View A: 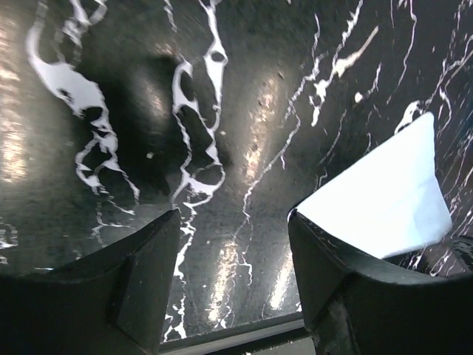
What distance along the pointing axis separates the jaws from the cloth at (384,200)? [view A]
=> Approximately 6.4 cm.
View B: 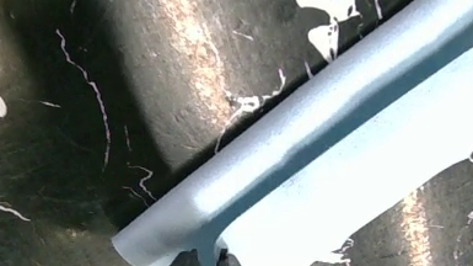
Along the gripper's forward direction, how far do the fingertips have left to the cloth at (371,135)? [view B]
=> Approximately 2.9 cm.
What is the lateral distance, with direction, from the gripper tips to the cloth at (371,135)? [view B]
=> Right 5.0 cm.
